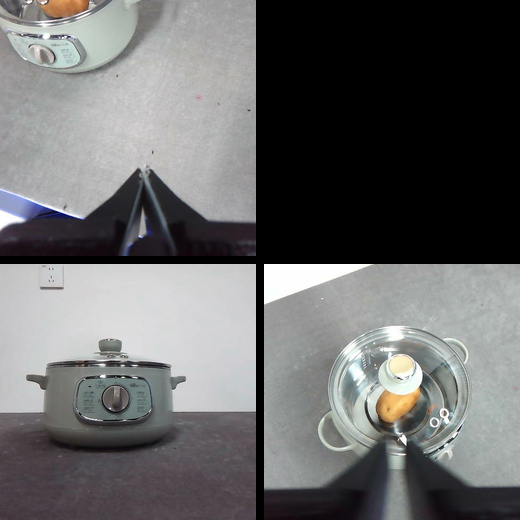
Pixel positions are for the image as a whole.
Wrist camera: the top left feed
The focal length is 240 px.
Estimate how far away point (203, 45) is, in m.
0.482
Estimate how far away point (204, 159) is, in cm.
40.0
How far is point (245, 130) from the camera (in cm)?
41.5
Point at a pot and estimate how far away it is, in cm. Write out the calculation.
Position in the image: (100, 38)
Edge pixels: (7, 36), (132, 36)
Size in pixels = 132 - 7 = 125 px
Actual size ~ 20.6 cm
Distance from the camera = focal length * actual size / size in pixels = 240 * 20.6 / 125 = 39.6 cm
